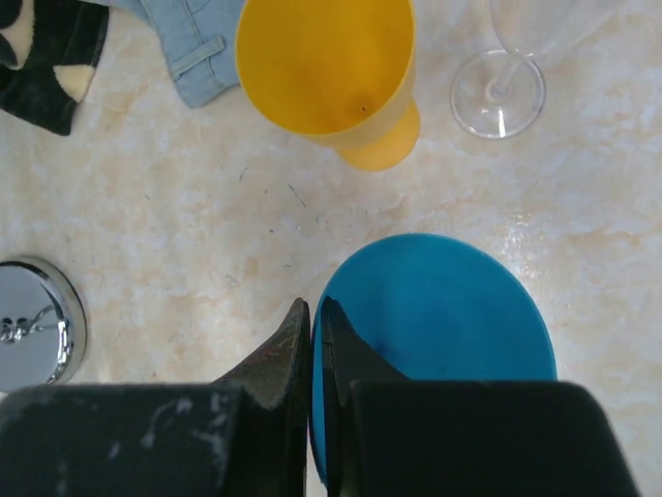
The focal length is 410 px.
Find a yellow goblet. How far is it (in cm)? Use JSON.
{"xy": [325, 66], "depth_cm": 25.0}
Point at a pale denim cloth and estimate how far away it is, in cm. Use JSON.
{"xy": [197, 30], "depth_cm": 34.3}
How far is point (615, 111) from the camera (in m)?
0.296
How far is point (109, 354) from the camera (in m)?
0.412
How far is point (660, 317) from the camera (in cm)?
29.6
